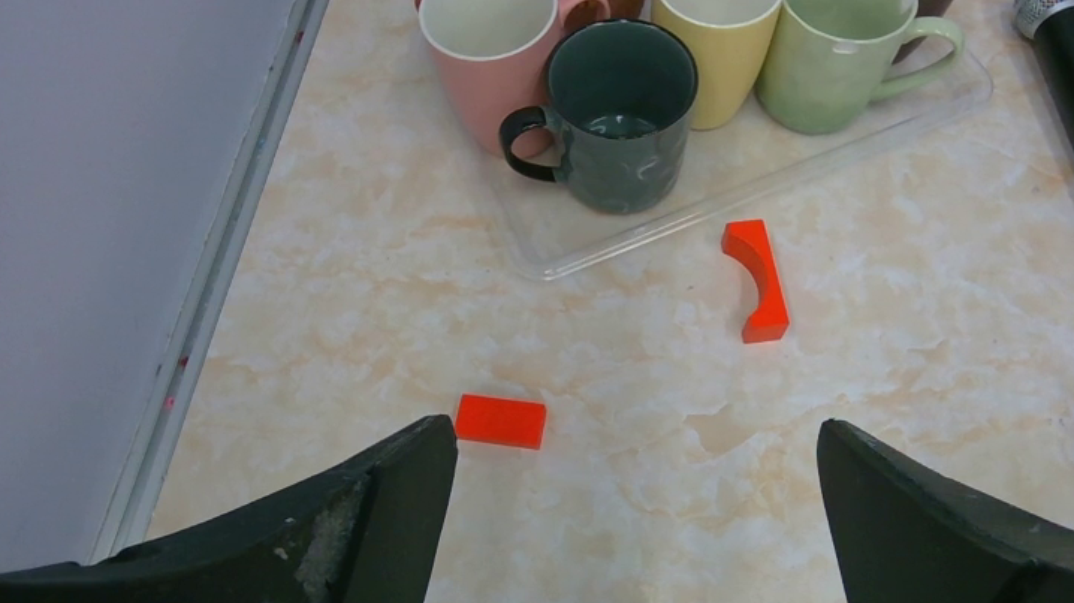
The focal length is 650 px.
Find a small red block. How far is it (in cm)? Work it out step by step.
Position in the image: (500, 421)
Edges: (456, 415), (543, 427)
Size in the image = sqrt((543 - 456)^2 + (427 - 415)^2) = 88 px
Actual size ≈ 5.2 cm
Distance from the camera = focal length * actual size / size in the image = 650 * 5.2 / 88 = 38.4 cm
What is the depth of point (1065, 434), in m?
0.391
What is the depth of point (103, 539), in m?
0.400
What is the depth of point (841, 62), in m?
0.404
